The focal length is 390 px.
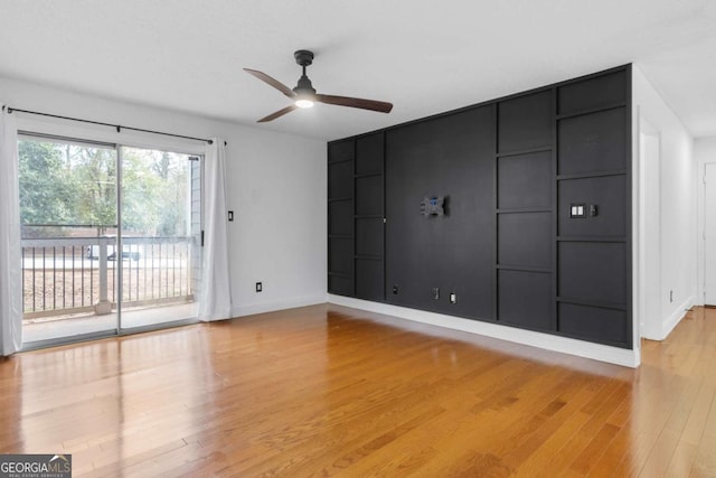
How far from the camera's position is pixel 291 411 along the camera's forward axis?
259 cm

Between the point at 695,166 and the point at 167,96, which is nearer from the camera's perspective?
the point at 167,96

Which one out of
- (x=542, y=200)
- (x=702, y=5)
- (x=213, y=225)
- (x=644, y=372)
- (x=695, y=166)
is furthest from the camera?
(x=695, y=166)

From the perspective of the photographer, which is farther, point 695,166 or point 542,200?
point 695,166

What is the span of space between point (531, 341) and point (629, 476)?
2204 mm

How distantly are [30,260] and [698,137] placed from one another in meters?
9.07

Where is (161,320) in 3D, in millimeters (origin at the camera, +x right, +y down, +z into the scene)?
(-2433, 1012, 4832)

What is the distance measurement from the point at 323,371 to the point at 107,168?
3.36m

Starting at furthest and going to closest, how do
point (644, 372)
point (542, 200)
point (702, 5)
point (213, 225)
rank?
1. point (213, 225)
2. point (542, 200)
3. point (644, 372)
4. point (702, 5)

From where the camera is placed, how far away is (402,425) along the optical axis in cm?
239

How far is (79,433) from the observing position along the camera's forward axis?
2281mm

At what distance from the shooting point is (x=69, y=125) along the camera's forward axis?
4.05 meters

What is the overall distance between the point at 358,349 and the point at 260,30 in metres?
2.93

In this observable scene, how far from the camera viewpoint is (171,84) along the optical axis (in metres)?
3.86

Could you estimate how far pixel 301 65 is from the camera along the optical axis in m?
3.29

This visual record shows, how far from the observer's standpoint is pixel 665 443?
2.19 m

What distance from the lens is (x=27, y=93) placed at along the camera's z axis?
12.6 ft

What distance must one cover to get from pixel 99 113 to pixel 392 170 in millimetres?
3556

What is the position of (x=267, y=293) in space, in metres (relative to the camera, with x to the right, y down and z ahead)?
(-1.34, 0.81, 5.79)

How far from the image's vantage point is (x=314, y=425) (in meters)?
2.39

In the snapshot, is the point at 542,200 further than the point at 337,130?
No

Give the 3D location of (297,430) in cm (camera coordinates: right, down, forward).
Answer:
(-37, 115, 234)

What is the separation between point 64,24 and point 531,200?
166 inches
